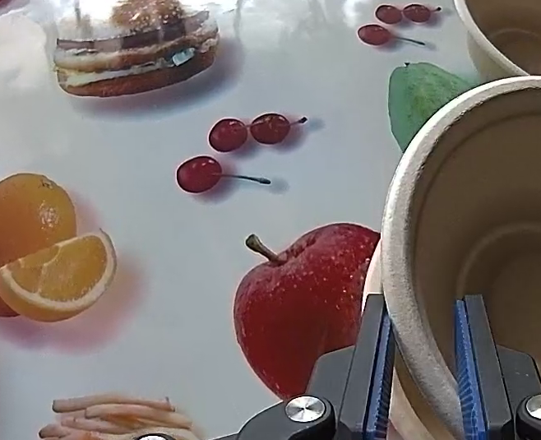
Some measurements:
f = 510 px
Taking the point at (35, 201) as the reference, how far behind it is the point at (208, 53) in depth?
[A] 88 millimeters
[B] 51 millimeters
B
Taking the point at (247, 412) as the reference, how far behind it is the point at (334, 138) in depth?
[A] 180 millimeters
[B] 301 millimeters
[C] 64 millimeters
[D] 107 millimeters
C
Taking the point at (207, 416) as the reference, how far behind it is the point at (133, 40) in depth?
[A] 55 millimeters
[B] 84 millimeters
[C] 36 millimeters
B
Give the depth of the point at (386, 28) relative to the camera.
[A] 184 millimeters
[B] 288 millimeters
B
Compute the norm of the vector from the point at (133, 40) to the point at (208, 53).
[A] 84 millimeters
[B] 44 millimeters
B
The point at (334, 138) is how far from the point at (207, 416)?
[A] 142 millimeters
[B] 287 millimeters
A
